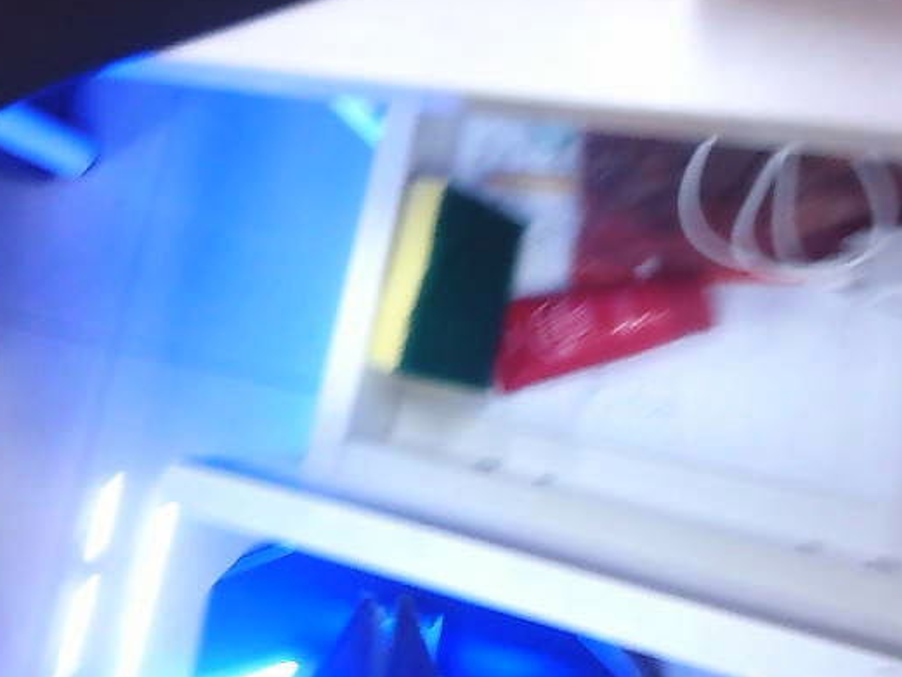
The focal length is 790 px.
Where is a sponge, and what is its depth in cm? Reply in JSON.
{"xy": [437, 332], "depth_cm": 40.5}
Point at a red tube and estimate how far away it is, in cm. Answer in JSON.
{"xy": [557, 334], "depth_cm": 42.6}
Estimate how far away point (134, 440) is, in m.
1.170
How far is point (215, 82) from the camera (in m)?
0.351
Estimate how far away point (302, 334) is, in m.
1.129
